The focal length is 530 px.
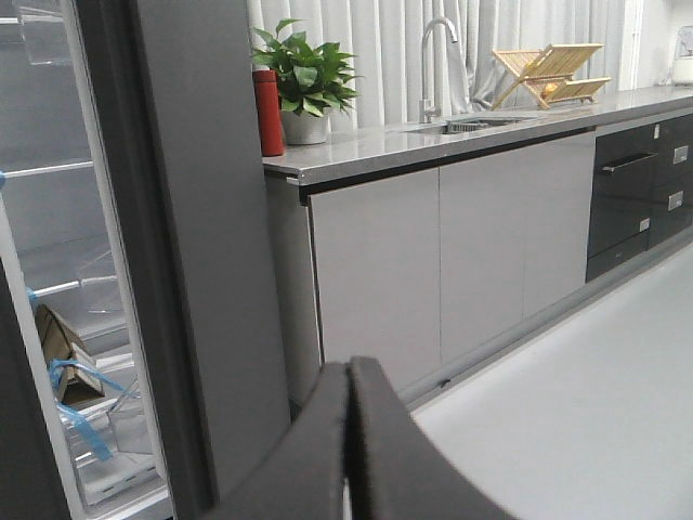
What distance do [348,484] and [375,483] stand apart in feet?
0.08

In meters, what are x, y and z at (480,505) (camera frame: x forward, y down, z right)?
(0.064, 0.031, 0.016)

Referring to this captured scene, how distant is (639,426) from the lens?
1.56 metres

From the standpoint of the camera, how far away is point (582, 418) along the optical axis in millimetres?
1597

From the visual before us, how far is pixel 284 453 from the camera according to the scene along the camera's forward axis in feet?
0.25

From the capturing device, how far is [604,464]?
4.689ft

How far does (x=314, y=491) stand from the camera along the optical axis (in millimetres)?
67

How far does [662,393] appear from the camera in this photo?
1699 mm

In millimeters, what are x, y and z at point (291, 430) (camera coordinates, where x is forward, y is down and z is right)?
(84, 29, -8)

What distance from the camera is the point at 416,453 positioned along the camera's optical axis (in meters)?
0.08

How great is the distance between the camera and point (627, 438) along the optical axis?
1520mm

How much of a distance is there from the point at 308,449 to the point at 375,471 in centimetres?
1.1

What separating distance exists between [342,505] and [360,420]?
0.02 meters

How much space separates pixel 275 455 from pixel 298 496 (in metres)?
0.01

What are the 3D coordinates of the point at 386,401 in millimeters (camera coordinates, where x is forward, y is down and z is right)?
(92, 27, 7)

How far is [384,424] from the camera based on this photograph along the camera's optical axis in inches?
3.34
